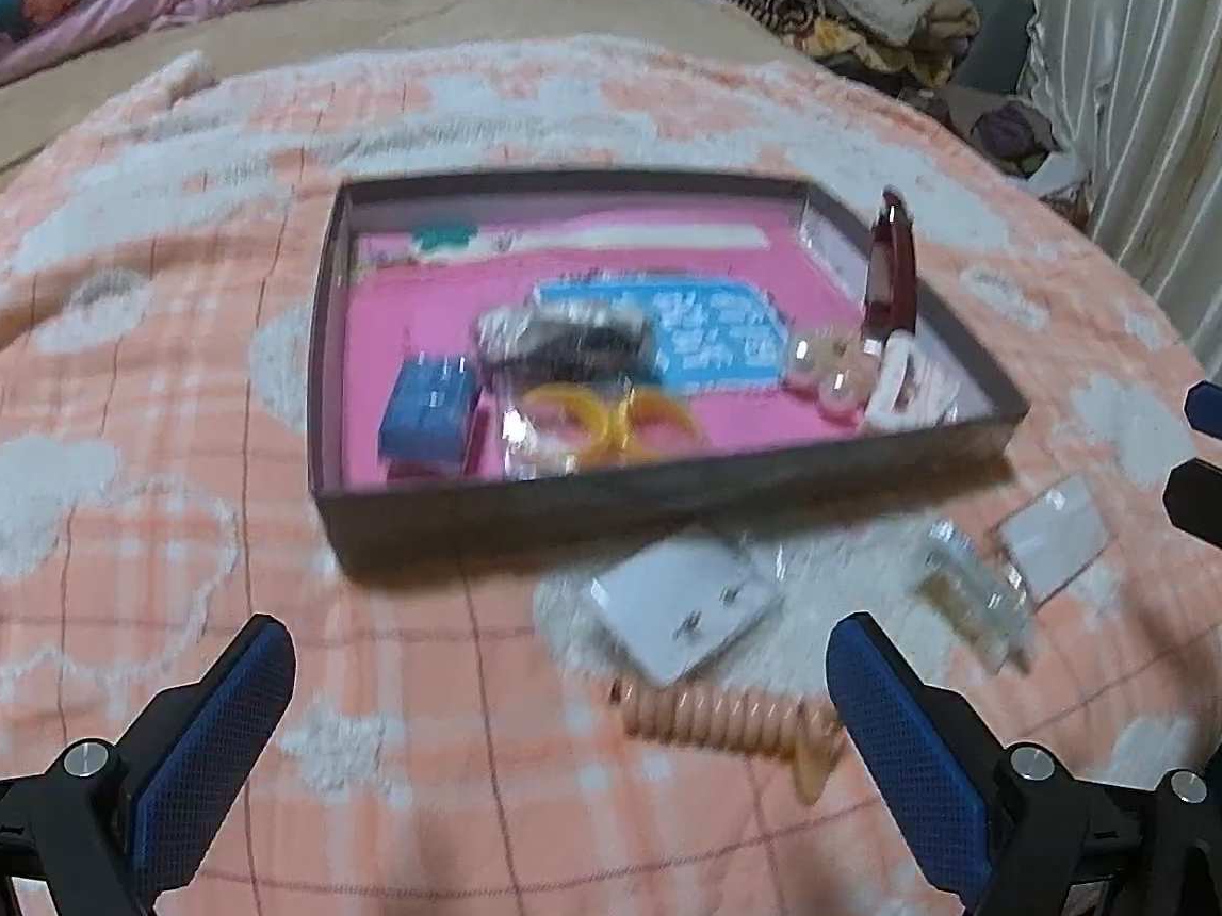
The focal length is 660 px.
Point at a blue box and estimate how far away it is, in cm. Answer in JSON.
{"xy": [427, 406], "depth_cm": 22.8}
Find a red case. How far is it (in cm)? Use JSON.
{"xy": [891, 267], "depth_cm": 30.8}
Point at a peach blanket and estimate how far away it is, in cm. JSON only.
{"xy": [79, 427], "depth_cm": 24.5}
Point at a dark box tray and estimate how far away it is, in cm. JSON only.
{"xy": [665, 486], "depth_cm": 21.3}
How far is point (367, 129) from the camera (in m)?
0.482
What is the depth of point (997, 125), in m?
1.208
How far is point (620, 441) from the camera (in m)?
0.243
